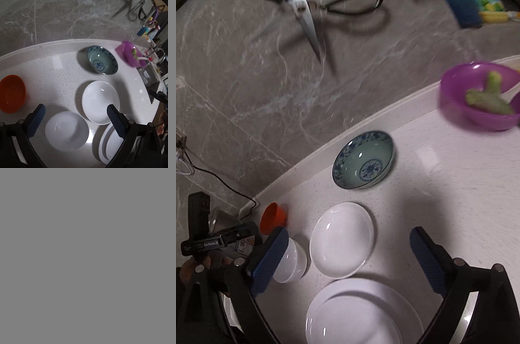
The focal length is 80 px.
Question: Guess how far the shallow white plate located at (100,102) is from the lens.
Answer: 28.3 cm

Question: Find the distance between the curved white counter located at (59,72) and the camera.
Answer: 24.8 cm

Question: If I drew a straight line from the blue-patterned green bowl located at (102,60) to the orange bowl located at (10,93), how long would it be?
Answer: 38.0 cm

